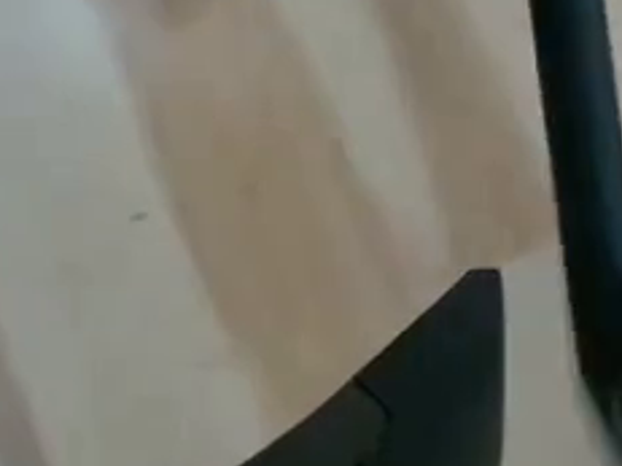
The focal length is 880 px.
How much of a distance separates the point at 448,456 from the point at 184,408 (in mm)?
150

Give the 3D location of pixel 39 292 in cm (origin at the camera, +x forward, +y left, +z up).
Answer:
(21.6, 5.9, -1.3)

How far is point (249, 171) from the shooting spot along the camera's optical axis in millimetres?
220

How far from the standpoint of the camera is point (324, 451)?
0.065m

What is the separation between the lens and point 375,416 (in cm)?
6.9

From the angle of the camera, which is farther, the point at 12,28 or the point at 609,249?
the point at 12,28

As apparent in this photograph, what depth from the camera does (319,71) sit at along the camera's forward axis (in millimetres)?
225

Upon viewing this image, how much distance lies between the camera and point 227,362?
0.686 feet

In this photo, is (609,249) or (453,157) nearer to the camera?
(609,249)

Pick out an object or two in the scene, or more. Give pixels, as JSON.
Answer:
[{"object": "pen", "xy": [569, 65]}]

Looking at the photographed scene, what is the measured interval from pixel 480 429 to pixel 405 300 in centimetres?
13.2

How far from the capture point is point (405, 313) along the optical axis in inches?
8.21

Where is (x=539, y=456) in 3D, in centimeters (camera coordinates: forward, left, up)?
(19.8, -5.3, -5.1)

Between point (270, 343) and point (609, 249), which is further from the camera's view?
point (270, 343)

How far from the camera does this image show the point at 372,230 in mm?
214

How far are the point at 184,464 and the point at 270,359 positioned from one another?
0.028 m

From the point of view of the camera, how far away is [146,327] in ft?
0.697

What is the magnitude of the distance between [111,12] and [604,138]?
15.9cm
